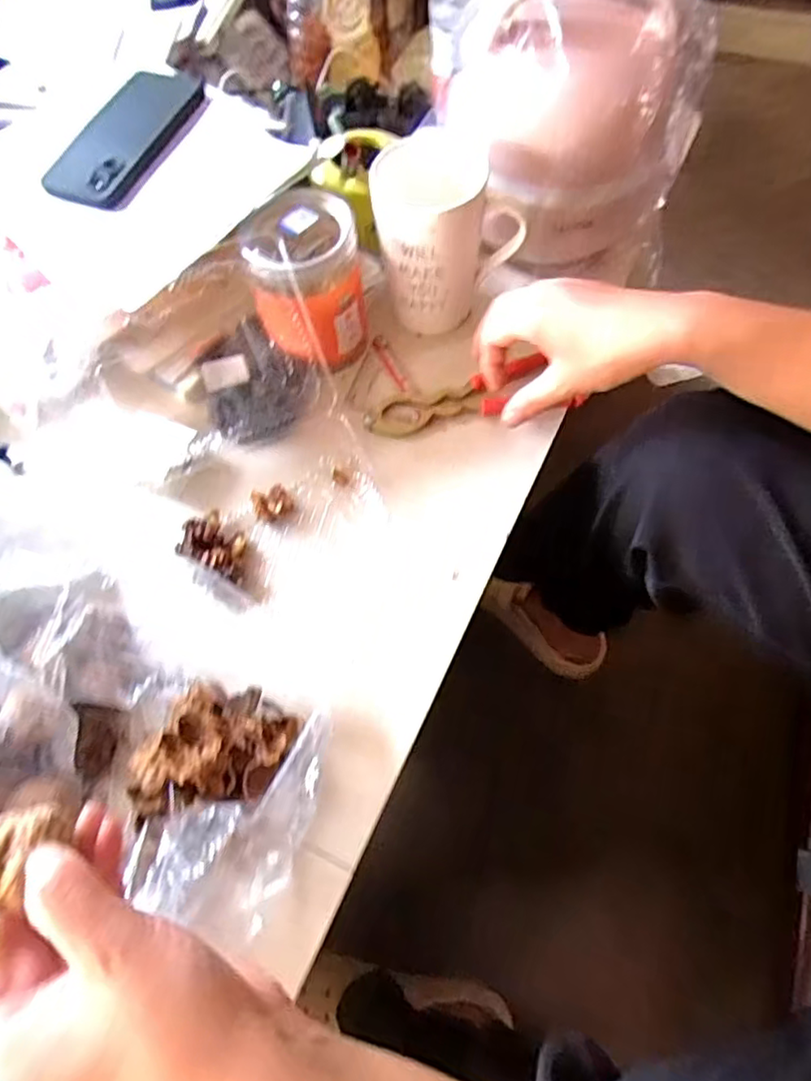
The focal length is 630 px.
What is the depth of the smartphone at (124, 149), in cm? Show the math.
Edge pixels: (182, 72), (72, 203)
True span across the line of sight ≈ 14.1 cm
Apparent span = √((182 - 72)² + (203 - 72)²) = 171 px
Depth = focal length × true span / apparent span = 630 × 14.1 / 171 = 51.9 cm
